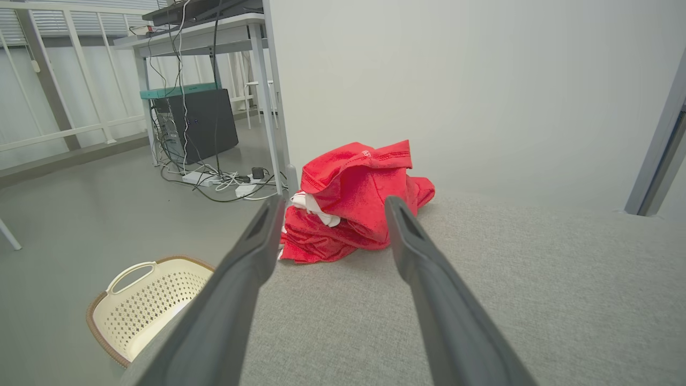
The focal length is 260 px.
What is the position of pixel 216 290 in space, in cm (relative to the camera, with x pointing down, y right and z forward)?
(2.5, -3.1, 6.4)

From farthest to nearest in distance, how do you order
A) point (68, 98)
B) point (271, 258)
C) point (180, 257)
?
1. point (68, 98)
2. point (180, 257)
3. point (271, 258)

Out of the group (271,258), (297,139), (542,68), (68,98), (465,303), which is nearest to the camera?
(465,303)

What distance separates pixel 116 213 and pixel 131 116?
1567mm

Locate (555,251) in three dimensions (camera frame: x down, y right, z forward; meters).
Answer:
(0.073, 0.246, 0.298)

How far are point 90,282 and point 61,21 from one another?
84.26 inches

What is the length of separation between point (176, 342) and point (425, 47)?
0.754 metres

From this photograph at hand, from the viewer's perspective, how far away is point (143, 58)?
1583 mm

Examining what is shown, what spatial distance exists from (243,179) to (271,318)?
4.333 ft

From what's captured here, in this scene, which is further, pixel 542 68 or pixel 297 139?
pixel 297 139

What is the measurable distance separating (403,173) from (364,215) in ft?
0.207

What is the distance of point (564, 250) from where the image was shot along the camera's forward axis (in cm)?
30.0

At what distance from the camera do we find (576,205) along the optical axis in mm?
637

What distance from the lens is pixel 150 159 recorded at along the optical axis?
2.109m

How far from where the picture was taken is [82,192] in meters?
1.620

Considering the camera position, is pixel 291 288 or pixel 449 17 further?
pixel 449 17

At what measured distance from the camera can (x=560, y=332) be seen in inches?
8.35

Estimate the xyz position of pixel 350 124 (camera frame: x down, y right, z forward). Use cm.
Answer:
(-20.3, 2.5, 83.5)

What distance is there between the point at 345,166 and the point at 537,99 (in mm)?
593

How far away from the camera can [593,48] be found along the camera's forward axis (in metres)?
0.512

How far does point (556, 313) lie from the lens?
227mm

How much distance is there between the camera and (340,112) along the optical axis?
836mm

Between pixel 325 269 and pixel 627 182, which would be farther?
pixel 627 182
